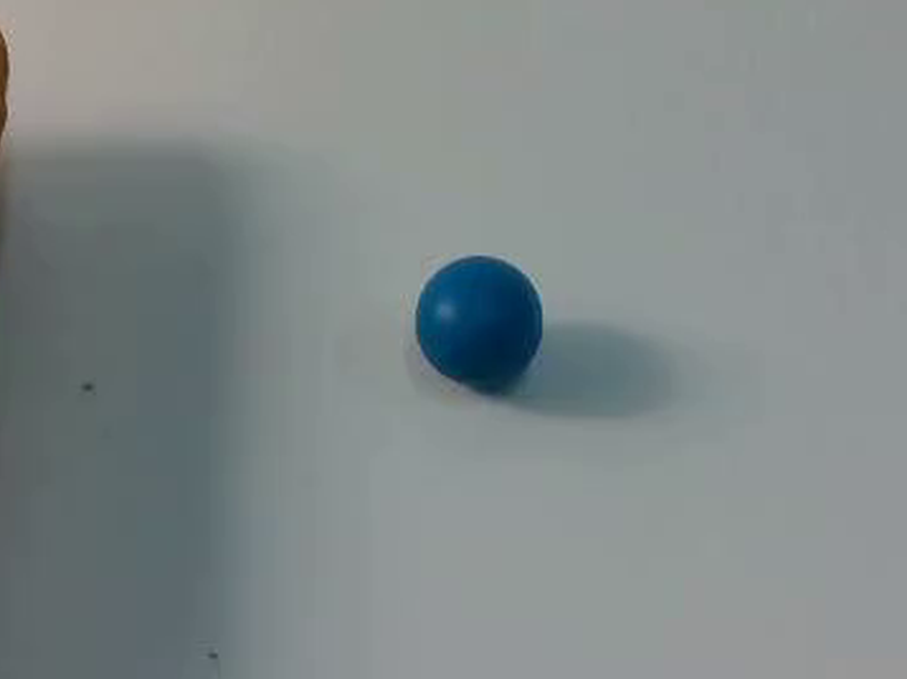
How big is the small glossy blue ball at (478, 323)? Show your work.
Real size: about 4.2 cm
Edge pixels: (451, 378), (509, 262)
Apparent size = sqrt((509 - 451)^2 + (378 - 262)^2) = 130 px
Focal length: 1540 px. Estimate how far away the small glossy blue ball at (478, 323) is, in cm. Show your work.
Depth = focal length * real size / apparent size = 1540 * 4.2 / 130 = 49.8 cm
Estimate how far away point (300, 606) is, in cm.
46.9
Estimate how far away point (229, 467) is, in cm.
50.6
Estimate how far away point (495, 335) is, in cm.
49.8
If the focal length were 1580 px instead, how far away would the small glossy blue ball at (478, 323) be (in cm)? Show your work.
Depth = focal length * real size / apparent size = 1580 * 4.2 / 130 = 51.0 cm
